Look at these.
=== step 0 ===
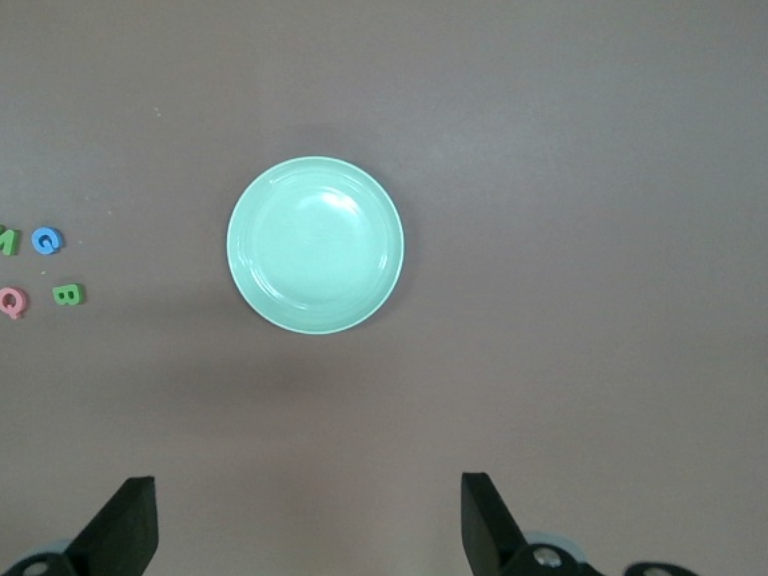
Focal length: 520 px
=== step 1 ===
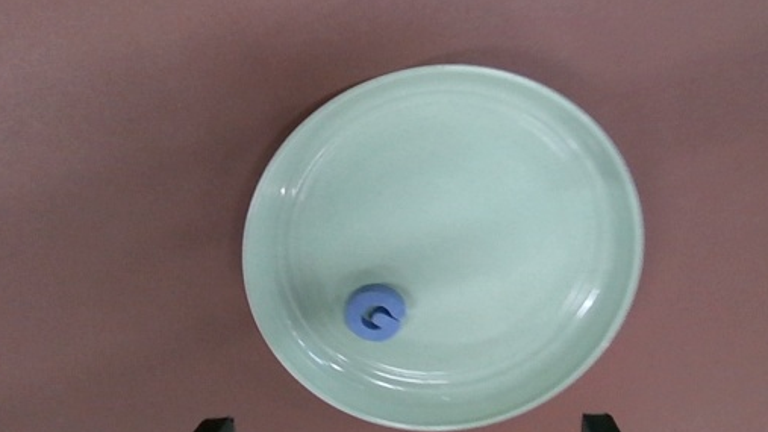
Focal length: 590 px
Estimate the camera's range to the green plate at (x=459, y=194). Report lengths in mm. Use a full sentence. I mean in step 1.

The depth of the green plate at (x=459, y=194) is 300 millimeters.

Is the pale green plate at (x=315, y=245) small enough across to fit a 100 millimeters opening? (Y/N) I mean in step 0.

N

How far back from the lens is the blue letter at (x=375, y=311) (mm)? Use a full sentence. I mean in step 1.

The z-distance from the camera to the blue letter at (x=375, y=311) is 314 millimeters.

